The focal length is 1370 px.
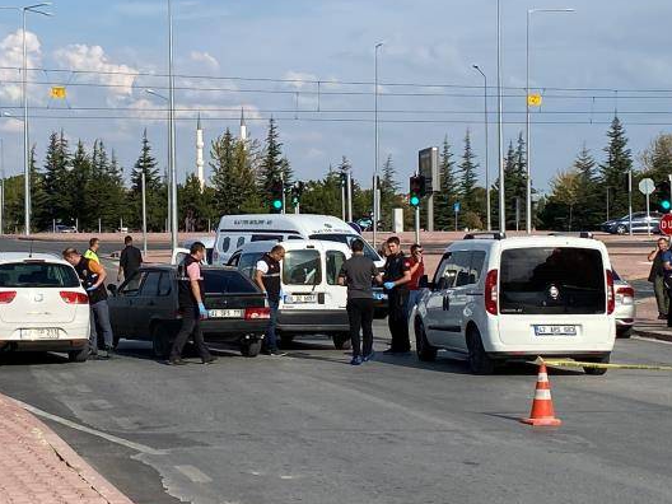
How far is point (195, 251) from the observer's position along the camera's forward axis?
19.1m

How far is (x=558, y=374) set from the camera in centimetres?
1860

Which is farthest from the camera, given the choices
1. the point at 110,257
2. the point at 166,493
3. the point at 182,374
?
the point at 110,257

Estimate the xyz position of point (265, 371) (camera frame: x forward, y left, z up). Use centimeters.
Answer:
(1847, 95, -161)

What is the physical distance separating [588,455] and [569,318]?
679 cm

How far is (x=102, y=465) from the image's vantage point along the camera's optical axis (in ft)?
34.9

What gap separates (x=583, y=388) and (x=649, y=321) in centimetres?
1346

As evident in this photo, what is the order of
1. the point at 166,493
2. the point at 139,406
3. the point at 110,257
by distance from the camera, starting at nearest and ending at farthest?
the point at 166,493 < the point at 139,406 < the point at 110,257

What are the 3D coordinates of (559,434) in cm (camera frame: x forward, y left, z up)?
(1241, -199, -163)

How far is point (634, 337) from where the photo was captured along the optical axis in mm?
26358

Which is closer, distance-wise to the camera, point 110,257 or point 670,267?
point 670,267

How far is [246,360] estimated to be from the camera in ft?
65.9

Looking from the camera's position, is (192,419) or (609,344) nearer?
(192,419)

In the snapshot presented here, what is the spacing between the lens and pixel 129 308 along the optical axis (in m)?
21.2

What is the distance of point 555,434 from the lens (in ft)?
40.7

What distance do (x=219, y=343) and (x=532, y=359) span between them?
16.6 feet

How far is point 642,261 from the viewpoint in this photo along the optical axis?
54.7 meters

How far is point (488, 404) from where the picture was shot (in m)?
14.8

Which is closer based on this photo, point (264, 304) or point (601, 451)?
point (601, 451)

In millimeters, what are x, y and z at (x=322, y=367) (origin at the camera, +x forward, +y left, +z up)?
(19096, 188, -1604)

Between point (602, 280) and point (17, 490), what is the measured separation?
10987 millimetres

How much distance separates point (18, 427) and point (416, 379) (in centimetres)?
691

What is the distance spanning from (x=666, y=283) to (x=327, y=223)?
9141mm
